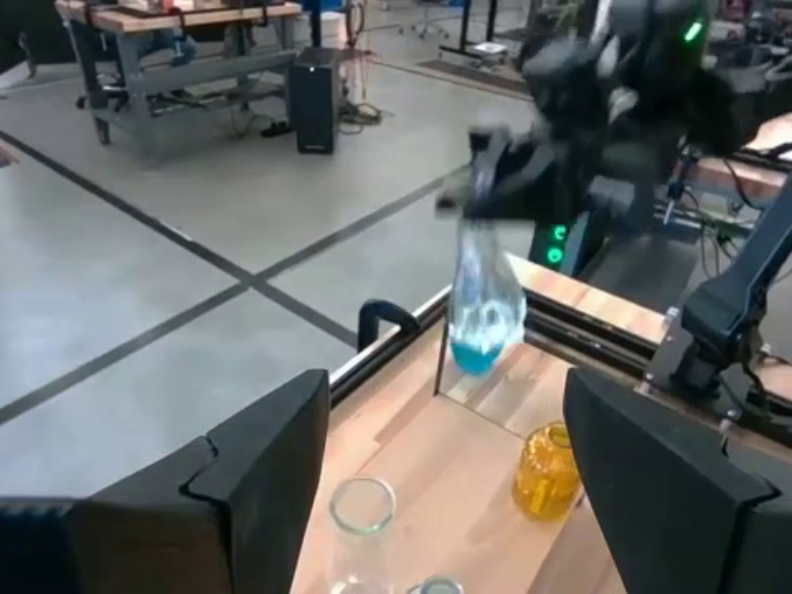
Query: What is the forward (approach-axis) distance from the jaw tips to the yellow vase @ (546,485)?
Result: 31.7 cm
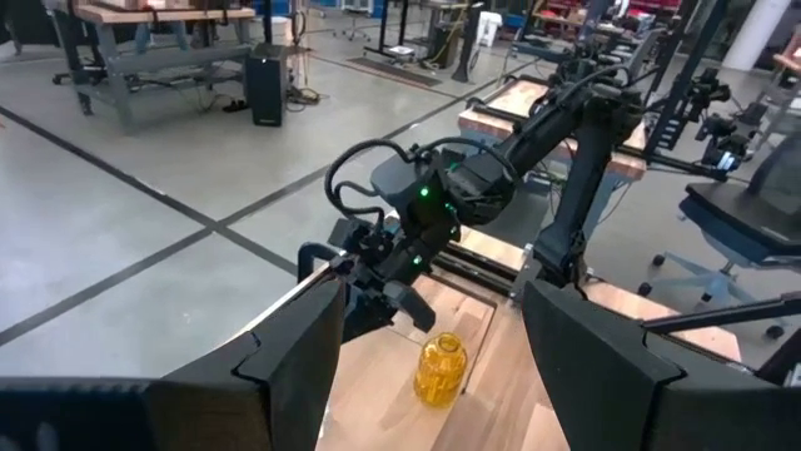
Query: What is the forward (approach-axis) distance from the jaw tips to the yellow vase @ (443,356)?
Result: 32.7 cm
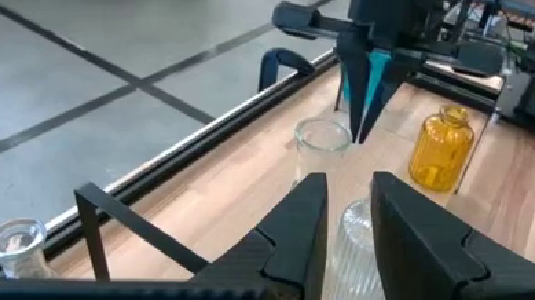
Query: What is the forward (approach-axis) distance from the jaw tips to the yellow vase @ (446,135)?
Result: 37.1 cm
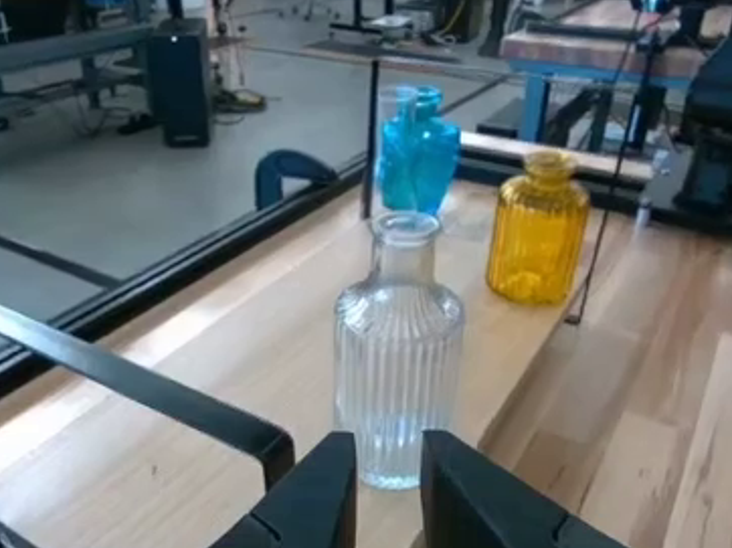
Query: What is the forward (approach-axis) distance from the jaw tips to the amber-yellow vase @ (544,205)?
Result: 34.8 cm
